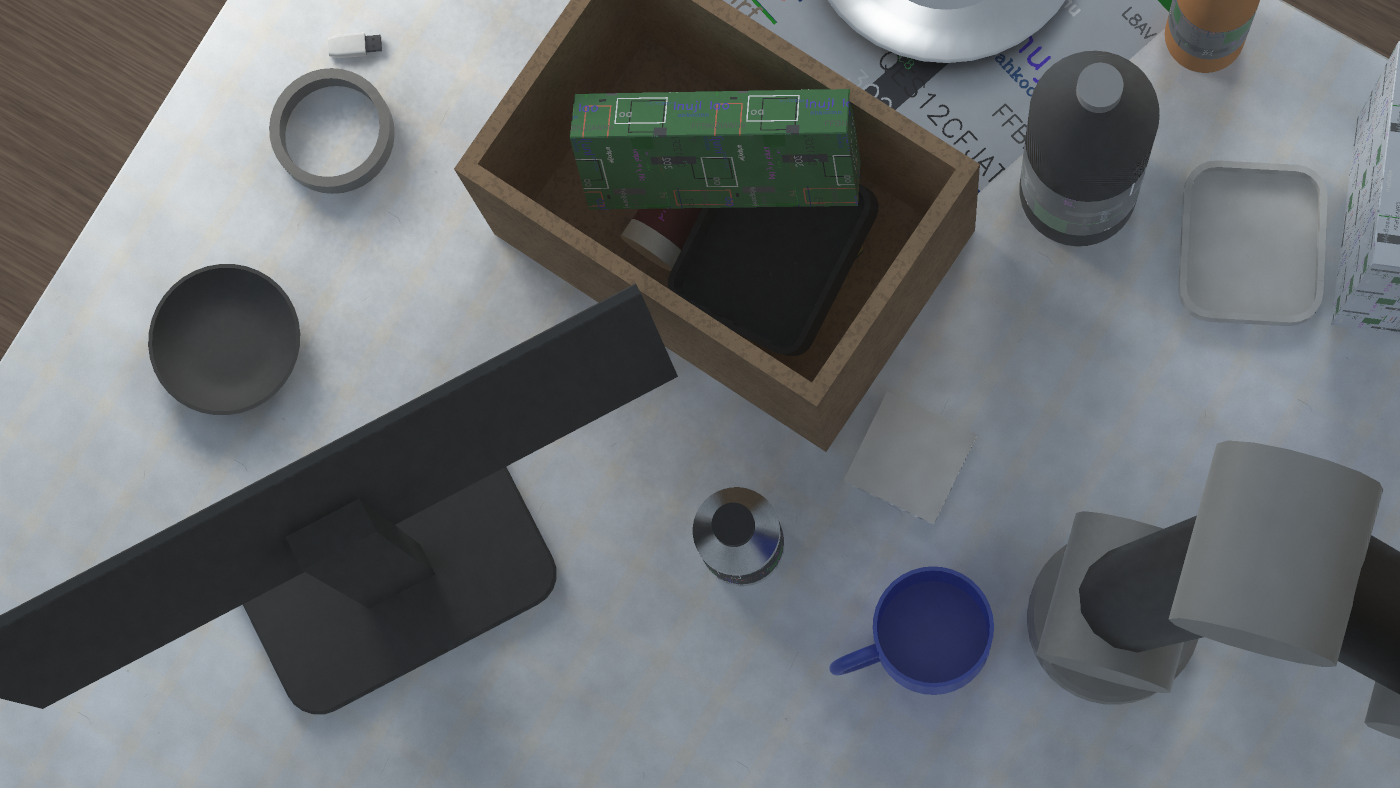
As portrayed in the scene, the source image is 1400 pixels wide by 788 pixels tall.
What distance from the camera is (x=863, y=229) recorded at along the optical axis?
2410 mm

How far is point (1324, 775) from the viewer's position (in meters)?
2.409

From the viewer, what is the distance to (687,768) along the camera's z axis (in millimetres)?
2439

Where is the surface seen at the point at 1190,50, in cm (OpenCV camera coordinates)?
(35.9, -25.2, 244.7)

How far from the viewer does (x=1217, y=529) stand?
1.828 m

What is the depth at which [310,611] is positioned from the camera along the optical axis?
97.08 inches

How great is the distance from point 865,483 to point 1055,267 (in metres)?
0.216

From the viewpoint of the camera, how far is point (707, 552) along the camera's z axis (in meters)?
2.367

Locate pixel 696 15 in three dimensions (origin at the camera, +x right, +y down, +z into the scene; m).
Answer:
(-0.002, -0.265, 2.339)

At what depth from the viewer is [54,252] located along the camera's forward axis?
3316 millimetres

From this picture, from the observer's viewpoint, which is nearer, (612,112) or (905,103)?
(612,112)

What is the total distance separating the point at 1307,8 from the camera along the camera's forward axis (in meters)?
3.271

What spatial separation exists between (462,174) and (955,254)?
39.4 cm

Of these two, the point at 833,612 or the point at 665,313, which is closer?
the point at 665,313

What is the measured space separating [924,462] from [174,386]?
561 mm

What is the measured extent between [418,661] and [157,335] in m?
0.315

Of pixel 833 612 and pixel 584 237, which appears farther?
pixel 833 612
